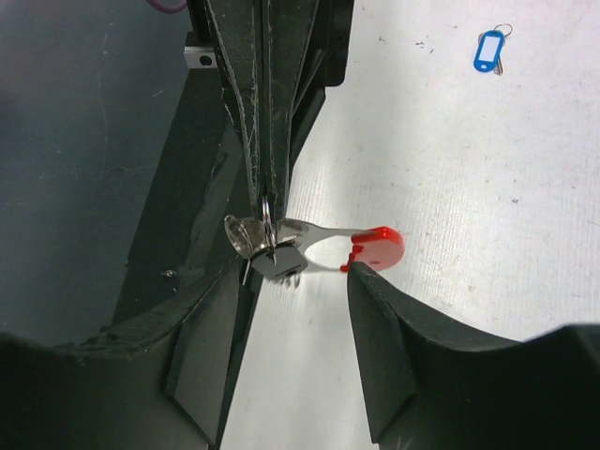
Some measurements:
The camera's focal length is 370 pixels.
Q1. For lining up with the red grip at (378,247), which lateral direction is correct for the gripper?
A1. right

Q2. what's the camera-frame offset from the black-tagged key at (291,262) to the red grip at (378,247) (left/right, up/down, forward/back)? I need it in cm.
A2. right by 4.2, up by 0.5, forward by 2.4

